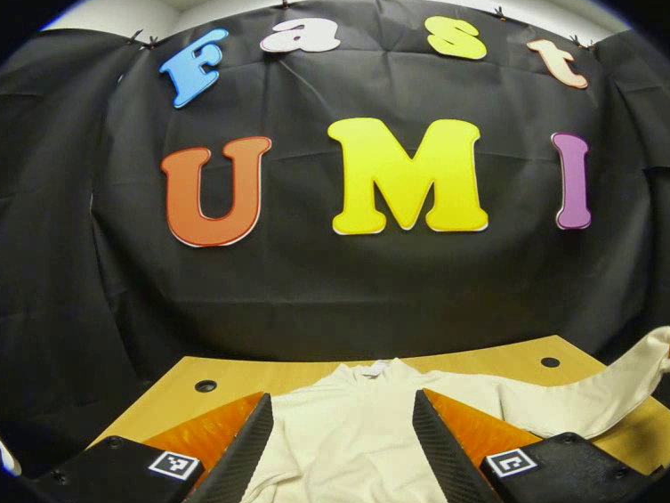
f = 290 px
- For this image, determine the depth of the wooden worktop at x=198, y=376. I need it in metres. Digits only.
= 0.566
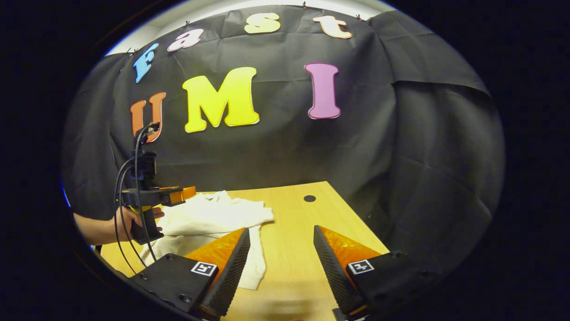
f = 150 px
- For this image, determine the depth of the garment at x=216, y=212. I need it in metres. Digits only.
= 0.525
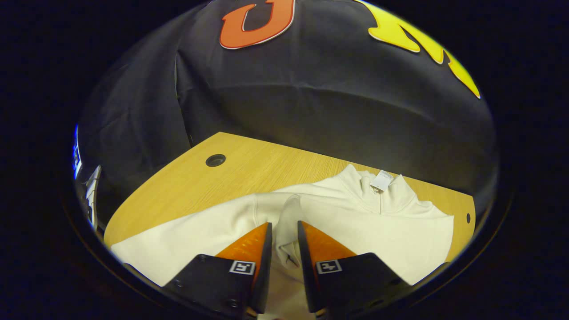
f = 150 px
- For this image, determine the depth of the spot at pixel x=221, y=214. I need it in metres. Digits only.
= 0.183
